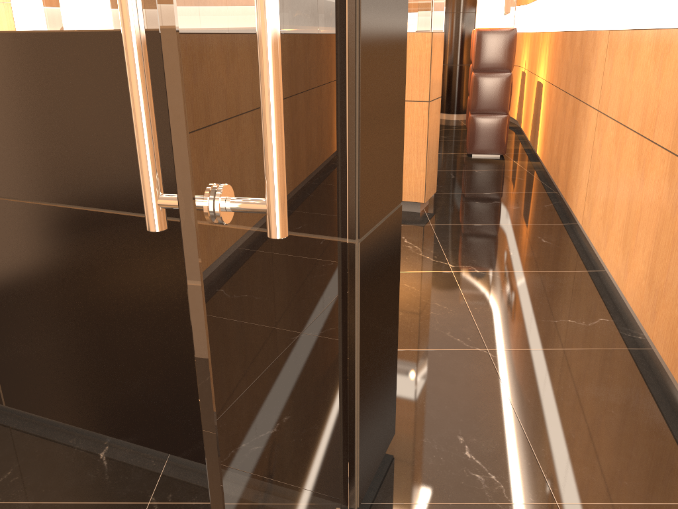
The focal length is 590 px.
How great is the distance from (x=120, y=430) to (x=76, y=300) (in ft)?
1.67

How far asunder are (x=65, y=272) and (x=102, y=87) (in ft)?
2.16

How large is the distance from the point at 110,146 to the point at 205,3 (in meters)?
1.24

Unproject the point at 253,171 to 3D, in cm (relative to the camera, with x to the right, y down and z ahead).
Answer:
(-11, -11, 78)

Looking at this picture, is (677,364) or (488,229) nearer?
(677,364)

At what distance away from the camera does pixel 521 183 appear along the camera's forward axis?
600cm

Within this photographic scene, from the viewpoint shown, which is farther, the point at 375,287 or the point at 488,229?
the point at 488,229

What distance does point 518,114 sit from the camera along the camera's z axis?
9452 mm

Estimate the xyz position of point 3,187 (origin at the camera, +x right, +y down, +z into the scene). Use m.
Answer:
(-1.11, -0.22, 1.94)

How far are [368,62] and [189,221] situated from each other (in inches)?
36.8

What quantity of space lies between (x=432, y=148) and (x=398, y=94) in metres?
3.32

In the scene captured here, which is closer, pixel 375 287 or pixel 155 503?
pixel 375 287

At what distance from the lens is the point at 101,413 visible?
7.01 feet

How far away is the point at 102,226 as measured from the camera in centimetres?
183

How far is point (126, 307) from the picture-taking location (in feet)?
6.26

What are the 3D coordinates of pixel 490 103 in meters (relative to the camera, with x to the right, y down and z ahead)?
(1.82, -1.80, 7.03)

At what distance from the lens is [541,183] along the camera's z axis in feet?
19.6

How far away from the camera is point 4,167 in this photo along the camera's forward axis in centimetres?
191

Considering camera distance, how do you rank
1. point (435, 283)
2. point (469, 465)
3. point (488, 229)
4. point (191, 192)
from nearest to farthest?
point (191, 192)
point (469, 465)
point (435, 283)
point (488, 229)

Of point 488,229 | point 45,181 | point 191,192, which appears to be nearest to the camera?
point 191,192

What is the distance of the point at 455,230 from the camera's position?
4.56 m

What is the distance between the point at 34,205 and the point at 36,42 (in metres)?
0.52

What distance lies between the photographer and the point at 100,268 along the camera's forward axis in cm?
190
